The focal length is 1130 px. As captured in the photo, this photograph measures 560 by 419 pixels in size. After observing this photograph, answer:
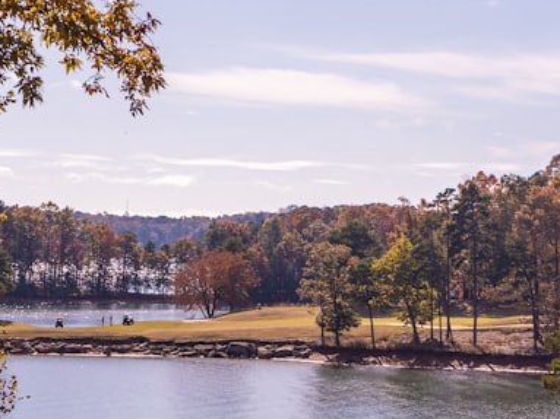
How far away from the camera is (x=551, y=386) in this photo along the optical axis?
2666 inches

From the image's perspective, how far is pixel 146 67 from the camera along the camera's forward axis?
51.1ft

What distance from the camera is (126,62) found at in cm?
1543

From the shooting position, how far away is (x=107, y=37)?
50.1 feet

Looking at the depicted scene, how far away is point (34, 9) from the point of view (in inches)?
579
